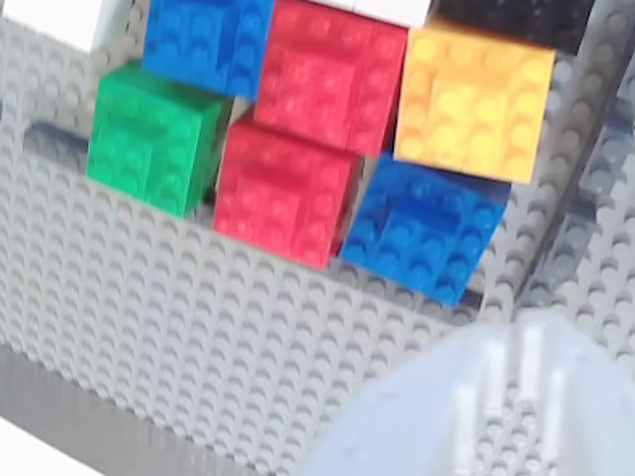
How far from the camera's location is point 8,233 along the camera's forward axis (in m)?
0.284

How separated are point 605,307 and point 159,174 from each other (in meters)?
0.123

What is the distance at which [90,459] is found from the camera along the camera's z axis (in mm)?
329

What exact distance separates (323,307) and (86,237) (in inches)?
3.18

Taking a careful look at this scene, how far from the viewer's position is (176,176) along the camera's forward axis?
0.222 meters

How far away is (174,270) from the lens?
26.5 cm

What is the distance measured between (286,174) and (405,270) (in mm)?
36

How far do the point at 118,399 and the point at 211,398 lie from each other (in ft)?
0.135

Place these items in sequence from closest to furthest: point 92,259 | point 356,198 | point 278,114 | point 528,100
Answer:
1. point 528,100
2. point 278,114
3. point 356,198
4. point 92,259

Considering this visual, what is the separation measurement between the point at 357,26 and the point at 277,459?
16.2 cm

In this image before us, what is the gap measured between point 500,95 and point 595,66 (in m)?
0.032

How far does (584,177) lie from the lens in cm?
19.2

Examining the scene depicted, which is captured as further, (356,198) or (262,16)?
(356,198)

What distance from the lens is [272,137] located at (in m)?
0.209

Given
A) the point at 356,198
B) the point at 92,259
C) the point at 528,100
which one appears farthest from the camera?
the point at 92,259

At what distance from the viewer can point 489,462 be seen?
0.267 metres

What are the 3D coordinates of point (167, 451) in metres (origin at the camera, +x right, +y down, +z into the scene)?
(-0.057, 0.079, 0.308)

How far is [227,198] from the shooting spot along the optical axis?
0.711 feet

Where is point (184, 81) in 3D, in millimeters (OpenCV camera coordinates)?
(-33, -37, 208)

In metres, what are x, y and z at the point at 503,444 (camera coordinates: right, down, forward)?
(0.056, 0.065, 0.262)

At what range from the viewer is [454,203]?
0.650 feet

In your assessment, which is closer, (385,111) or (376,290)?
(385,111)

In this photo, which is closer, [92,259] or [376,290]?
[376,290]
